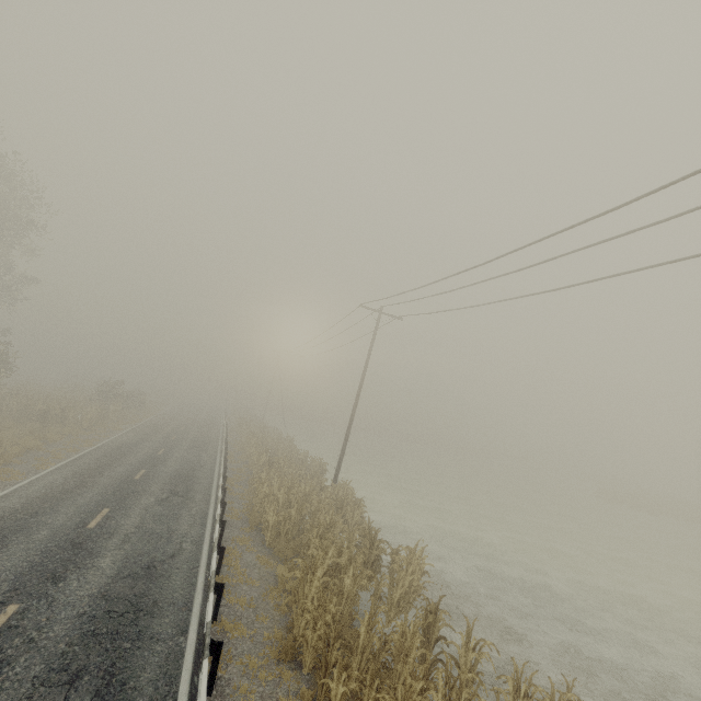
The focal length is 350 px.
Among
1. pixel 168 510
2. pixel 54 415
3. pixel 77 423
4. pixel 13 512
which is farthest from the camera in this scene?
pixel 77 423

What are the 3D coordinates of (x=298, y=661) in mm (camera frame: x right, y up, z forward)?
(-1161, -6932, 7824)

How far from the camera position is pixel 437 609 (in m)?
8.65

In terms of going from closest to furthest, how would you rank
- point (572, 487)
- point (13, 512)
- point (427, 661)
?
1. point (427, 661)
2. point (13, 512)
3. point (572, 487)

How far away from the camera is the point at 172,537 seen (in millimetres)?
11875

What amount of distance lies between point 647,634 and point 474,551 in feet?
22.7

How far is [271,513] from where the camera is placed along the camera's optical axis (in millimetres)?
13352

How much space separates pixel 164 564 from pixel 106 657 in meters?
3.63

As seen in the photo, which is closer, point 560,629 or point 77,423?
point 560,629

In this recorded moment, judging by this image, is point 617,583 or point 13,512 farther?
point 617,583

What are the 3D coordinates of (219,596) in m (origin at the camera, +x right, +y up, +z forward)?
(-3.16, -5.94, 8.46)

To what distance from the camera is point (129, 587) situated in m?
8.77

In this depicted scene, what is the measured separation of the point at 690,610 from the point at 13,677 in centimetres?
2502

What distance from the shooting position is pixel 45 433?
75.6 feet

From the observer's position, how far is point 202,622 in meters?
8.27

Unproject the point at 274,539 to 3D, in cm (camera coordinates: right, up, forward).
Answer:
(-288, -714, 1324)

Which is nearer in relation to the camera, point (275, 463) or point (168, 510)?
point (168, 510)
